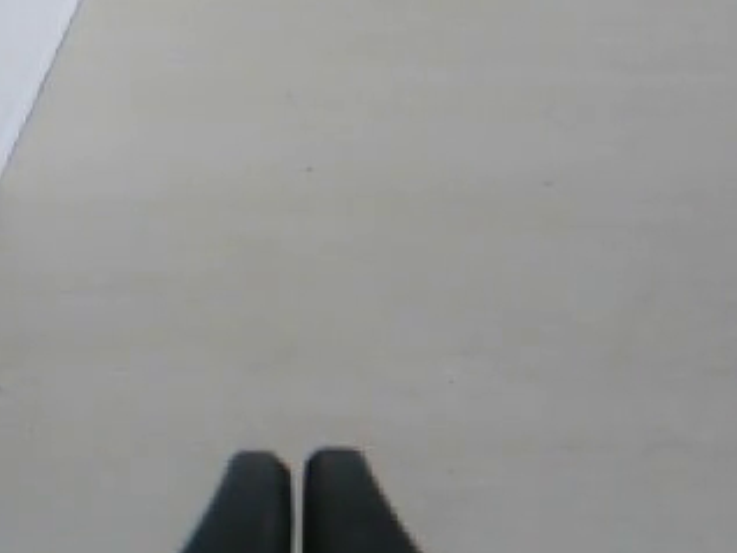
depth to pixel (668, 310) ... 43.0 cm
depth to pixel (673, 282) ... 44.3 cm
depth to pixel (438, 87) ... 56.2 cm
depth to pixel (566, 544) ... 34.2 cm
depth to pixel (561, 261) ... 45.1 cm
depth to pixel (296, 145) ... 51.5 cm
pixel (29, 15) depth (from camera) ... 52.3 cm
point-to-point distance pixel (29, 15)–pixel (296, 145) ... 14.0 cm
